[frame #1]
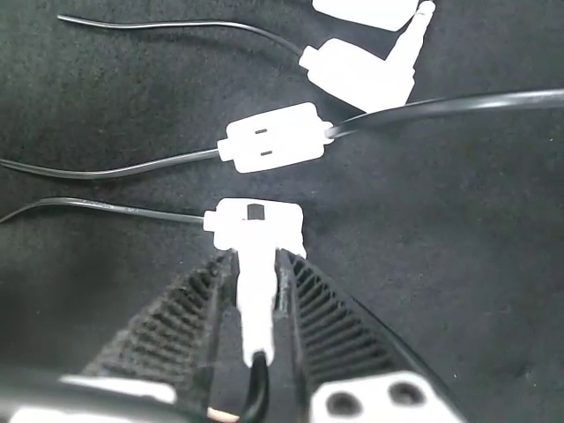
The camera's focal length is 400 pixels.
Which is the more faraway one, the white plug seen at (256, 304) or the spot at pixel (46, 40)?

The more distant is the spot at pixel (46, 40).

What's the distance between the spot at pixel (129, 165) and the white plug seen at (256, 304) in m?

0.146 meters or so.

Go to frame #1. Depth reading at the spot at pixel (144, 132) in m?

0.228 meters, roughly.

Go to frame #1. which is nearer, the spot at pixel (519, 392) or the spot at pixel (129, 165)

The spot at pixel (129, 165) is the nearer one.

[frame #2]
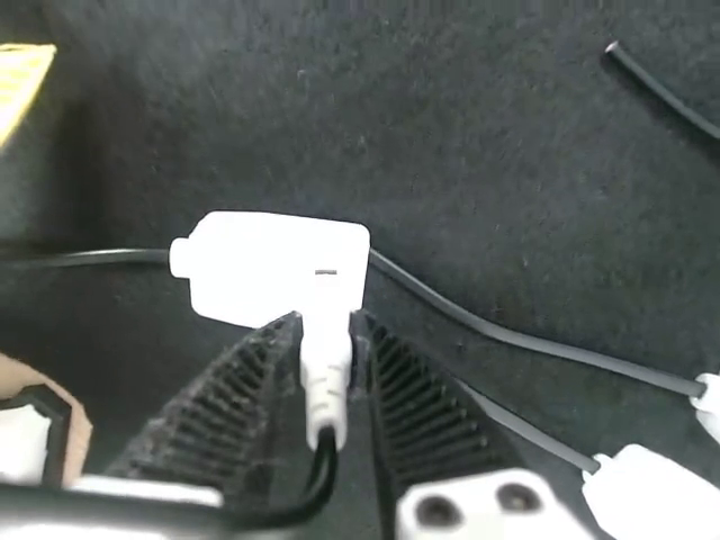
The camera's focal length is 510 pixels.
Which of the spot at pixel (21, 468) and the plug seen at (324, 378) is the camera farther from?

The spot at pixel (21, 468) is deeper.

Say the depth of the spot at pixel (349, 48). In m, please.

0.126 meters from the camera.

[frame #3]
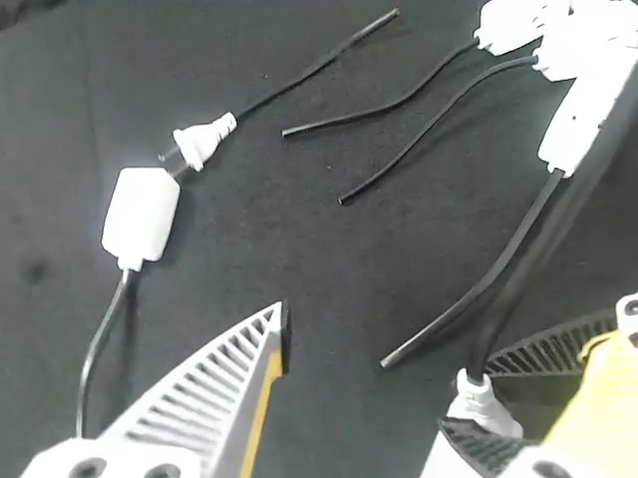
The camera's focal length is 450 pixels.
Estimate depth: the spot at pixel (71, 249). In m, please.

Estimated at 0.265 meters.

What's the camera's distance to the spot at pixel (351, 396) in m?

The spot at pixel (351, 396) sits about 0.203 meters away.

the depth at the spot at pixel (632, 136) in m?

Looks like 0.228 meters.

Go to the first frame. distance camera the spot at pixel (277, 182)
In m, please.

I'd say 0.234 meters.

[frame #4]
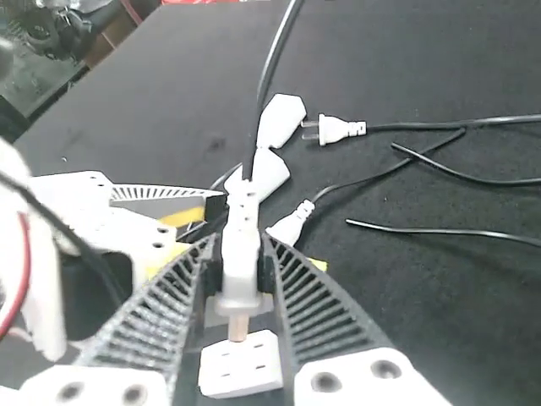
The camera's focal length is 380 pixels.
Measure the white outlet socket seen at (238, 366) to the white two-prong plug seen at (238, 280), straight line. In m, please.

Roughly 0.119 meters.

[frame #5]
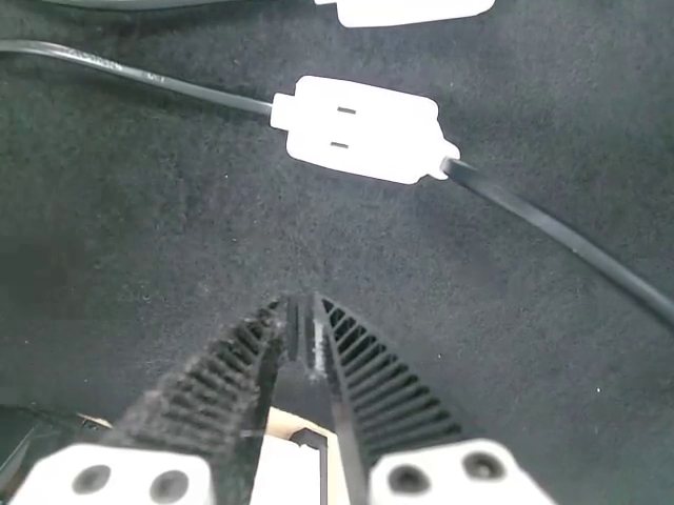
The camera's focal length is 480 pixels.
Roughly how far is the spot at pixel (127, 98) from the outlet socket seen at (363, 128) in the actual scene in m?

About 0.089 meters.

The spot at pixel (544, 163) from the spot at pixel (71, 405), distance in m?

About 0.238 meters.

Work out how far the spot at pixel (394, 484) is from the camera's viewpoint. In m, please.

0.074 meters.

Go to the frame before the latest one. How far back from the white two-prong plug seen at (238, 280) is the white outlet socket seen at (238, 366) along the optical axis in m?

0.097 meters more distance.

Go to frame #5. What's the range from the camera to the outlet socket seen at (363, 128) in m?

I'd say 0.162 meters.

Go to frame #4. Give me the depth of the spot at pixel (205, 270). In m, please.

Estimated at 0.115 meters.

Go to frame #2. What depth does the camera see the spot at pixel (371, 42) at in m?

0.125 meters, roughly.

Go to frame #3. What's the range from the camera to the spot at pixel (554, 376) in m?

About 0.144 meters.

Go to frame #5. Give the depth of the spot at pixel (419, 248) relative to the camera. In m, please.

About 0.198 meters from the camera.

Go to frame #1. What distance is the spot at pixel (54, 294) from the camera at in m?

Approximately 0.253 meters.

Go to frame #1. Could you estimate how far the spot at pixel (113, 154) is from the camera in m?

Looks like 0.231 meters.

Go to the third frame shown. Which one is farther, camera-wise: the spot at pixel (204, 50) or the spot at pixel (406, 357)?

I think the spot at pixel (204, 50).

